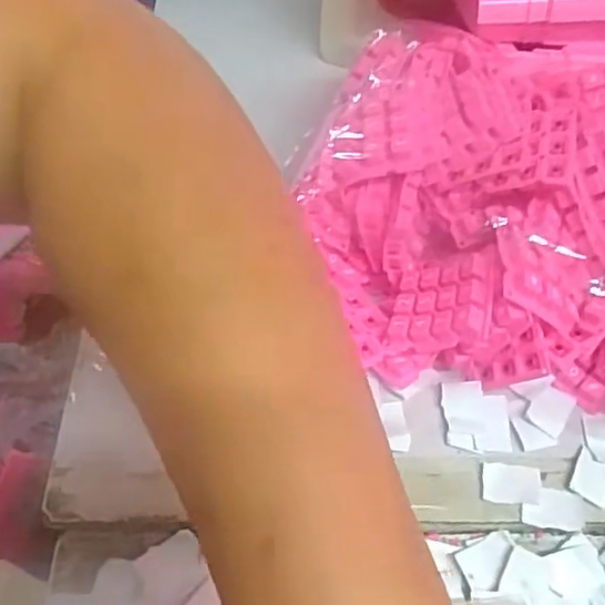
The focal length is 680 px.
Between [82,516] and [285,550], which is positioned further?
[82,516]

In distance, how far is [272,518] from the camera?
16.4 centimetres

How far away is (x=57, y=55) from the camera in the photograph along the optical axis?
20.8 cm

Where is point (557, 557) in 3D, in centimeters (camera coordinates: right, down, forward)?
(12.2, 12.2, 31.3)

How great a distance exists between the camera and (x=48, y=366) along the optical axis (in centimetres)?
72.4

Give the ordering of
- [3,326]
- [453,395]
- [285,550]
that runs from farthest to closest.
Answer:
[3,326]
[453,395]
[285,550]

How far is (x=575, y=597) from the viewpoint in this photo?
304 mm

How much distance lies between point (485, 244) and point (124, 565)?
23.2 cm

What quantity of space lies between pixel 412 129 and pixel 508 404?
0.15 m

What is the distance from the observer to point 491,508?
32.1 centimetres

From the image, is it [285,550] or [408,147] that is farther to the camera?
[408,147]

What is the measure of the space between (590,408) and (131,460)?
0.779 feet

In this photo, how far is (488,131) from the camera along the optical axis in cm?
33.4

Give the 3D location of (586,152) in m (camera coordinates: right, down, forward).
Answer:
(0.144, -0.076, 0.336)

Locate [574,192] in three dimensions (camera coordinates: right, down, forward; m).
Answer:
(0.134, -0.054, 0.327)

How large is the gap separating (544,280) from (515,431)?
0.266 ft

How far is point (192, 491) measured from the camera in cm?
17.5

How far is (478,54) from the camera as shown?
0.38m

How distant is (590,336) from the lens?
1.096ft

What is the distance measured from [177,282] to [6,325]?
0.63m

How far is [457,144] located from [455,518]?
185 mm

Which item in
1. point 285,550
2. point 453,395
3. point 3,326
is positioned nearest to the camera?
point 285,550

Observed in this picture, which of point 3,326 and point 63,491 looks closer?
point 63,491
